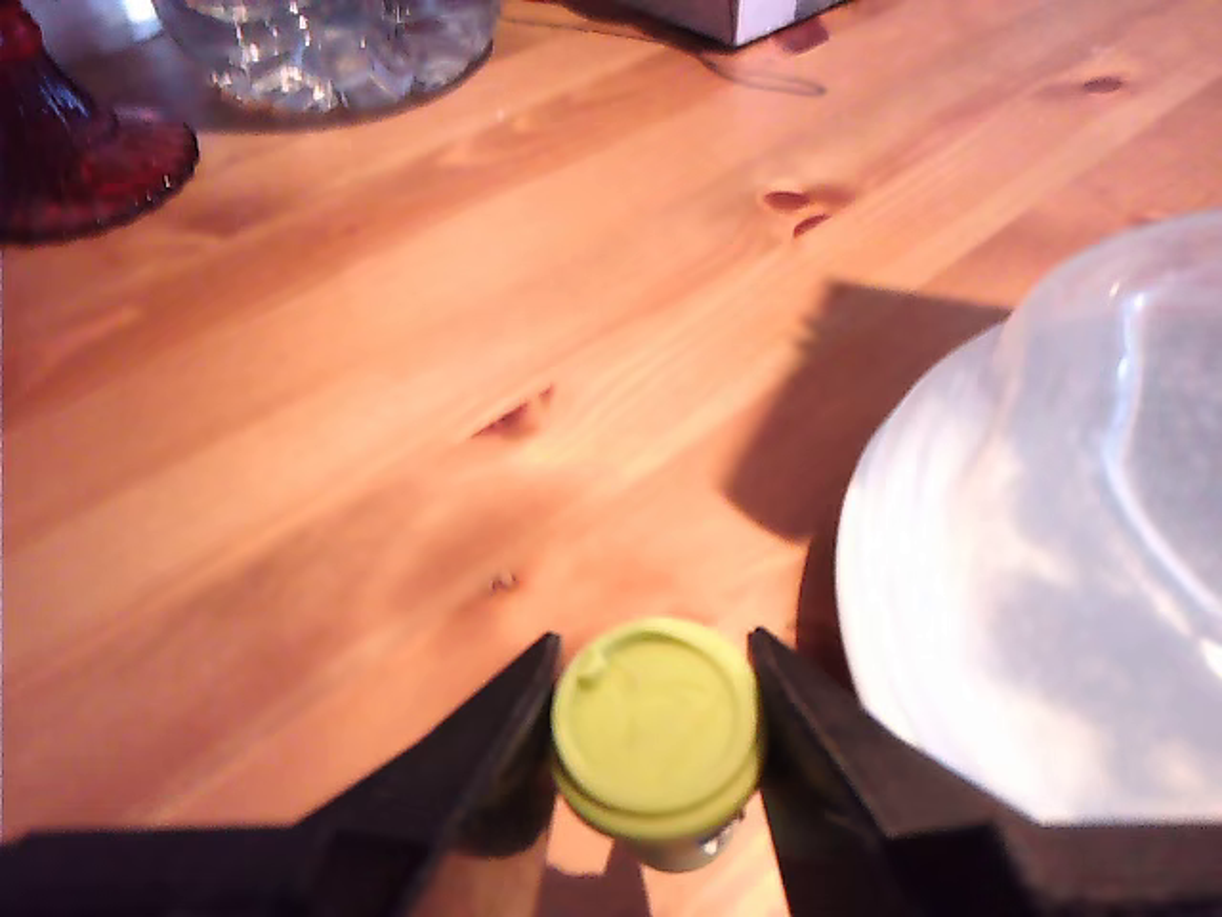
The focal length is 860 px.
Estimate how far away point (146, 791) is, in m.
0.188
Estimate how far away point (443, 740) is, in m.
0.097
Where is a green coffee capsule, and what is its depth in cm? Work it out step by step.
Position in the image: (659, 730)
Endpoints: (552, 745), (760, 745)
Size in pixels = 760 − 552 = 208 px
Physical size ≈ 2.6 cm
Distance = focal length × physical size / size in pixels = 860 × 2.6 / 208 = 10.8 cm
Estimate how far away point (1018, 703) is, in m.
0.187
